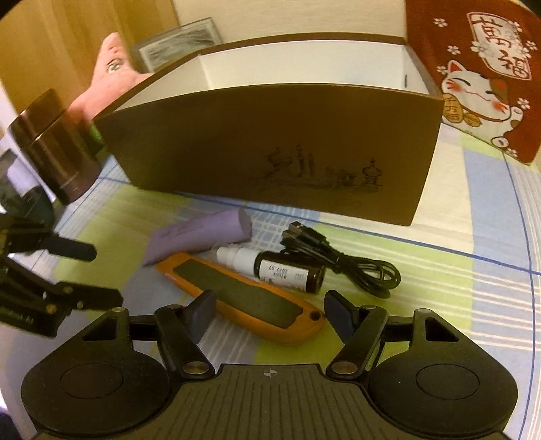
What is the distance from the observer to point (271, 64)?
33.9 centimetres

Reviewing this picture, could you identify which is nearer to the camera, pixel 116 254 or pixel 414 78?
pixel 414 78

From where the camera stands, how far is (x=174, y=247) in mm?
216

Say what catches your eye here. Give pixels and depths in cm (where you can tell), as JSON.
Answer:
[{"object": "orange utility knife", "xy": [243, 298], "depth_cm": 17.0}, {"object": "black cable", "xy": [342, 261]}, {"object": "small spray bottle", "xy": [271, 266], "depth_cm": 17.7}, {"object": "dark round tin", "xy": [57, 152]}]

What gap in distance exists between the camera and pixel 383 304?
16.4 cm

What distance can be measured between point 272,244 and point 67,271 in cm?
26.1

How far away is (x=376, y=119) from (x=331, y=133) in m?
0.032

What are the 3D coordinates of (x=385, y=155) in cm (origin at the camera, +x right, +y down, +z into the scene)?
(7.8, -5.3, 15.1)

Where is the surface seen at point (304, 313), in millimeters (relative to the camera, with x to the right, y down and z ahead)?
(23, 51, 155)

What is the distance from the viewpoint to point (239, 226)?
8.17 inches

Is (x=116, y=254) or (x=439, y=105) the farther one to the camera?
(x=116, y=254)

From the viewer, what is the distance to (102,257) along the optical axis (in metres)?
0.248

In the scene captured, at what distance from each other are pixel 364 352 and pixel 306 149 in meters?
0.144

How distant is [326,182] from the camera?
0.634 feet

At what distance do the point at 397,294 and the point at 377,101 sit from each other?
0.436 ft

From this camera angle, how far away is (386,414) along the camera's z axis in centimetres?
3.9

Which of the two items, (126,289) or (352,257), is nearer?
(352,257)

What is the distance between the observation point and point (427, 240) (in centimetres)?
18.6
